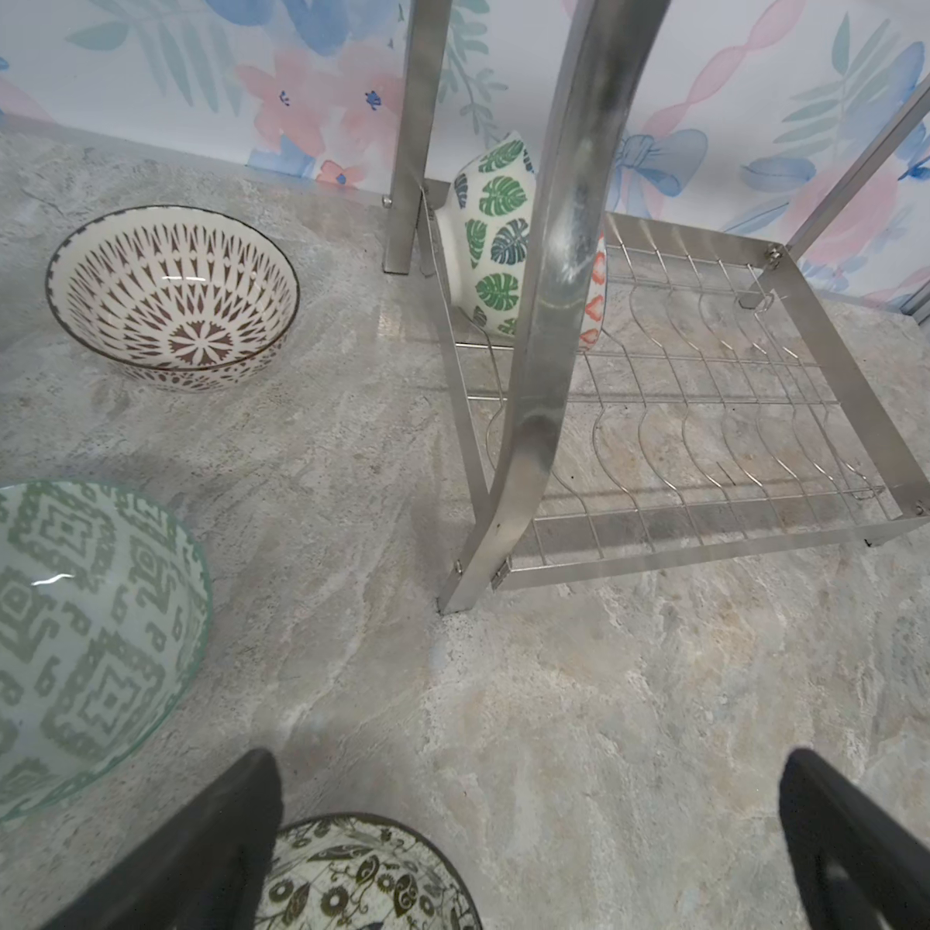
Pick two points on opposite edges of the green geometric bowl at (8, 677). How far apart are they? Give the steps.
True size ≈ 11.7 cm
Endpoints: (8, 487), (8, 819)
Size in pixels = 819 − 487 = 332 px
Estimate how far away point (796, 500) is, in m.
0.454
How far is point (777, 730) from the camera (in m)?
0.342
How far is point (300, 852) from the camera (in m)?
0.205
